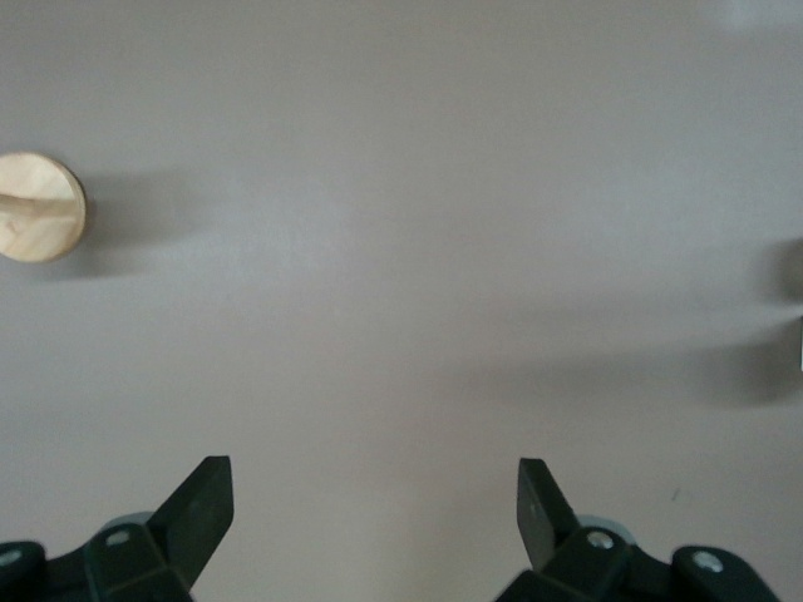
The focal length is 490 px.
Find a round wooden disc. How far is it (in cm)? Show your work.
Pixel: (43, 203)
Edge pixels: (43, 156), (43, 261)
Apparent size = 261 - 156 = 105 px
Physical size: about 12.7 cm
Depth = focal length * physical size / apparent size = 490 * 12.7 / 105 = 59.3 cm
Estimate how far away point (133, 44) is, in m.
0.579
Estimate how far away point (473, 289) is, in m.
0.604
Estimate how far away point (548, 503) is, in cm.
12.2
